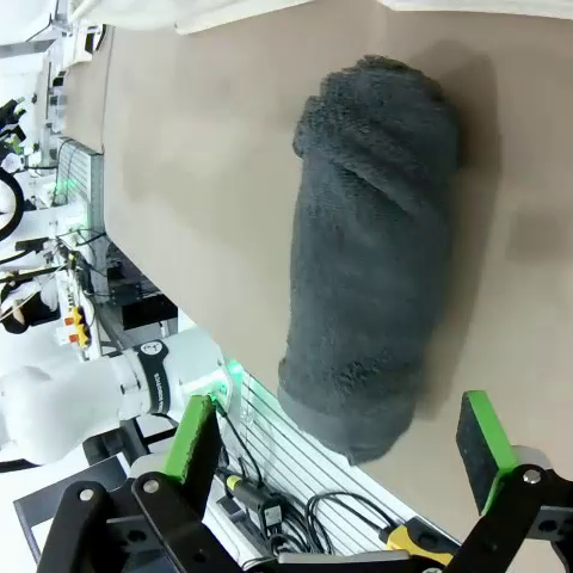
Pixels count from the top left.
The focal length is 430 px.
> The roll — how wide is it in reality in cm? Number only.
7.8
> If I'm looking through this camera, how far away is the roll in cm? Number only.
18.8
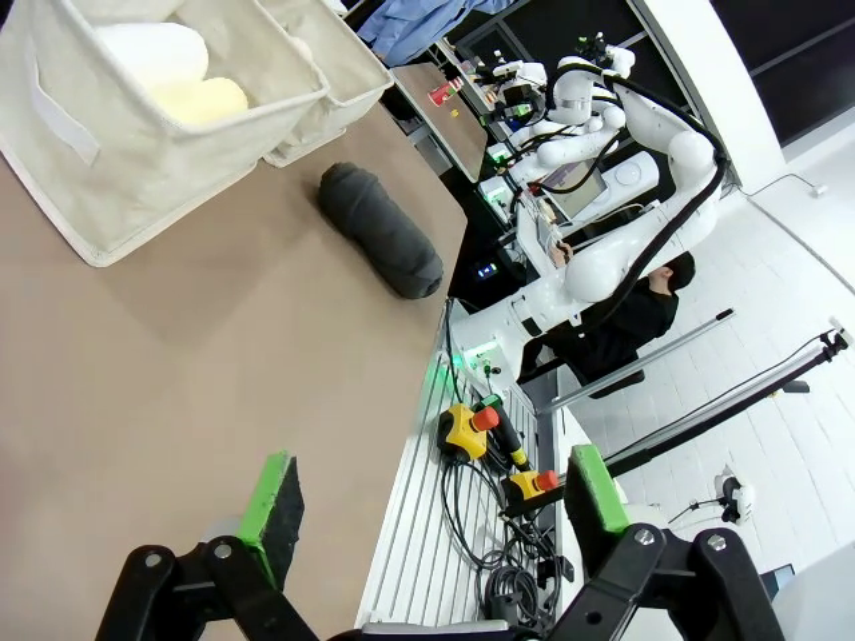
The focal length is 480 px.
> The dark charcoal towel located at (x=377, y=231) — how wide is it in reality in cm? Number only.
7.5
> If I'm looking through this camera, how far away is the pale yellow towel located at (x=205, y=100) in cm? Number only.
37.8
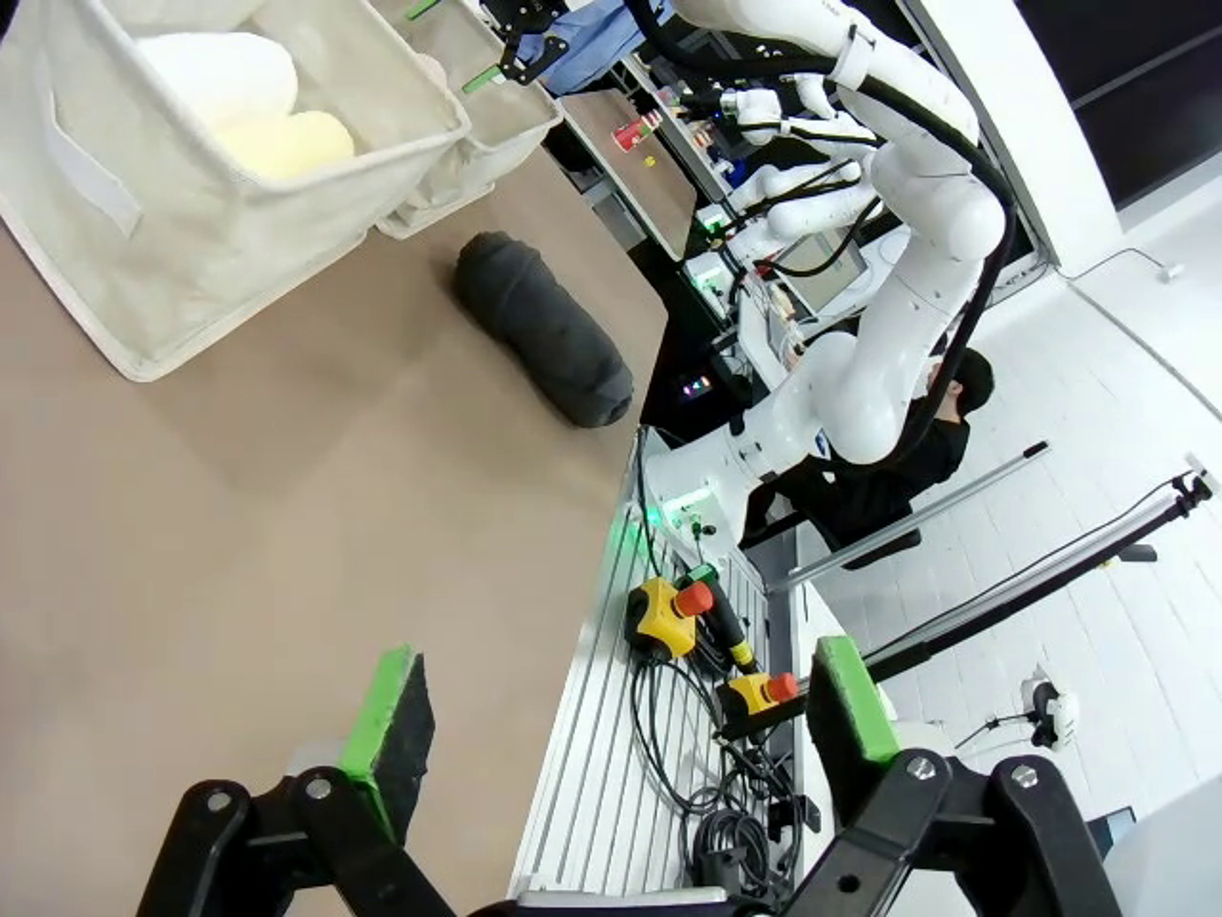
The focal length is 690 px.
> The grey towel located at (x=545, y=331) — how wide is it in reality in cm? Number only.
7.5
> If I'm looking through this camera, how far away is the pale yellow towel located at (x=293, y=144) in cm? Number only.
37.8
